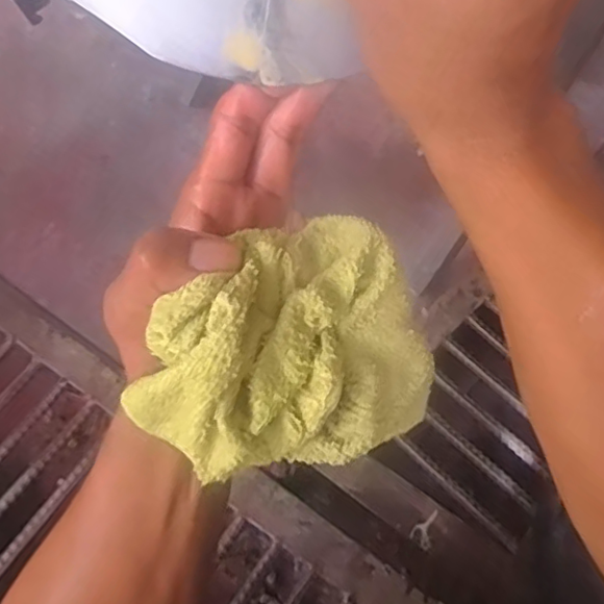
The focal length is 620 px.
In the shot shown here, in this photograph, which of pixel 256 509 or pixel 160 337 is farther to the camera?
pixel 256 509

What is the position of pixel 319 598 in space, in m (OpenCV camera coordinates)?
(0.029, 0.375, 0.914)

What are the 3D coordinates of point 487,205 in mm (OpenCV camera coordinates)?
(65, -34, 207)

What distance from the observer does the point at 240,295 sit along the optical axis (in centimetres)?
21.0

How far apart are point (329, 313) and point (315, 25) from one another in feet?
0.363

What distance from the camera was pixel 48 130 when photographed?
3.480 ft

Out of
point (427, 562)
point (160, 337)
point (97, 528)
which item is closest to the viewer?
point (160, 337)

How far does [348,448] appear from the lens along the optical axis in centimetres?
23.9

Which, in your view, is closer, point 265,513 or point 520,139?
point 520,139

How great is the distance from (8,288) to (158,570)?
0.729 m

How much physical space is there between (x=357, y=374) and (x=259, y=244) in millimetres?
59

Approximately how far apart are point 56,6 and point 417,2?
1274 millimetres

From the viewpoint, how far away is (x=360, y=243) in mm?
228

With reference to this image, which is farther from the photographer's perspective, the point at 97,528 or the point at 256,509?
the point at 256,509

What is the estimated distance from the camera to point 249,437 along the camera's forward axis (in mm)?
221

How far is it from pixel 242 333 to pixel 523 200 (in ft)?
0.341

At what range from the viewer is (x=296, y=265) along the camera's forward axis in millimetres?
228

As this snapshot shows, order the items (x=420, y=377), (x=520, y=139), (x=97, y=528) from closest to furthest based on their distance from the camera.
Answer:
(x=520, y=139) → (x=420, y=377) → (x=97, y=528)

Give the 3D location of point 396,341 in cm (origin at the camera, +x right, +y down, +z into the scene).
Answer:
(3.6, 1.3, 23.9)

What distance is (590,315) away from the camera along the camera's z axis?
208 mm

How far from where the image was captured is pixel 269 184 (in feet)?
0.898

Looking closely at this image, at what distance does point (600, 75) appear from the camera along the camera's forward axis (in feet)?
3.576

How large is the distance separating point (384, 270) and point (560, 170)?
0.073 m
